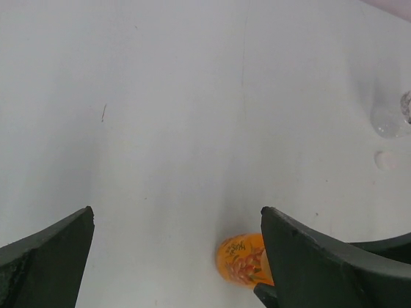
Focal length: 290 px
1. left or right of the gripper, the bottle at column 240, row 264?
right
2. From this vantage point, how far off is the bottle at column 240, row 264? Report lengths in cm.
30.5
